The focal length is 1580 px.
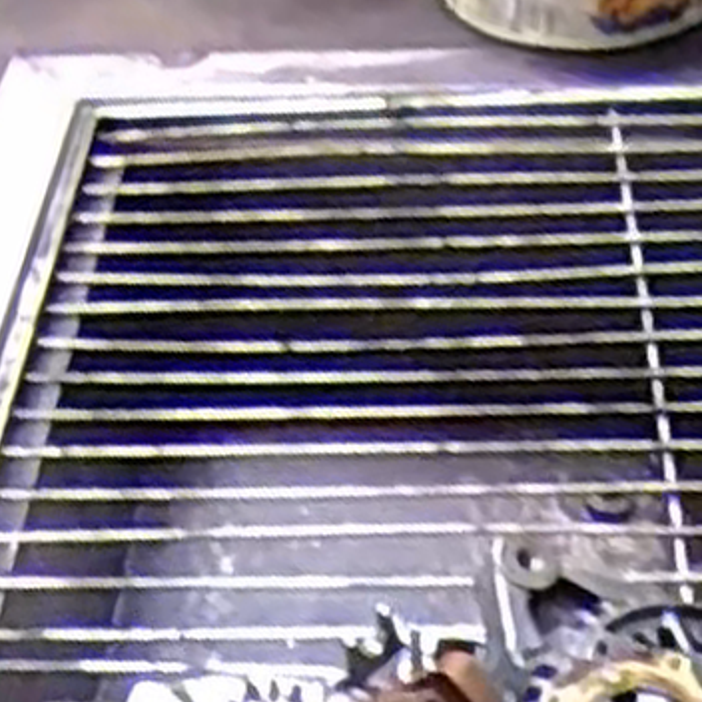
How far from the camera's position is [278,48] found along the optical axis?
36.86 inches

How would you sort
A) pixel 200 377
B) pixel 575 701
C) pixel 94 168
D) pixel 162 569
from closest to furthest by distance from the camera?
pixel 575 701, pixel 162 569, pixel 200 377, pixel 94 168

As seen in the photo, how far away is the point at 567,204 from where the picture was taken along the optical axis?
32.05 inches

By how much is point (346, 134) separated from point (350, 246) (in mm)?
100

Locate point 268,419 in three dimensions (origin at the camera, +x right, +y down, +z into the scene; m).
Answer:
(-0.038, 0.031, 0.723)

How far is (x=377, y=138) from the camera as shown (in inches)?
34.31

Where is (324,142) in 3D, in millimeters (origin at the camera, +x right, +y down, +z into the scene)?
(-15, -117, 880)

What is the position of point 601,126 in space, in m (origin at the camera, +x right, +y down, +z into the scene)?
(0.138, -0.124, 0.865)

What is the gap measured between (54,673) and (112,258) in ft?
0.820

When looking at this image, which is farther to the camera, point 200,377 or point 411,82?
point 411,82

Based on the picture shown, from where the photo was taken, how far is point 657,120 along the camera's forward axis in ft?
2.833

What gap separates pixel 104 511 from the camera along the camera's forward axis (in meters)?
0.688

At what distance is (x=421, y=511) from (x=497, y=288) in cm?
14.8

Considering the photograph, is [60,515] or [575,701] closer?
[575,701]

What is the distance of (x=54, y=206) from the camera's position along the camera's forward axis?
849mm

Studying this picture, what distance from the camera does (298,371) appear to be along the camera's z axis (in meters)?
0.747

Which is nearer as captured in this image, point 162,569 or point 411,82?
point 162,569

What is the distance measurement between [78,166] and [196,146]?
6.6 centimetres

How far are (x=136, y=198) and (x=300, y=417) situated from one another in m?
0.195

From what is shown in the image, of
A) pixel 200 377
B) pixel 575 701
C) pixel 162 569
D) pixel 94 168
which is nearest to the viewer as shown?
pixel 575 701

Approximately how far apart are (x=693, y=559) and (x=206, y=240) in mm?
306

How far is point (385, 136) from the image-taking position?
0.871m

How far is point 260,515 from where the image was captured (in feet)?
2.256
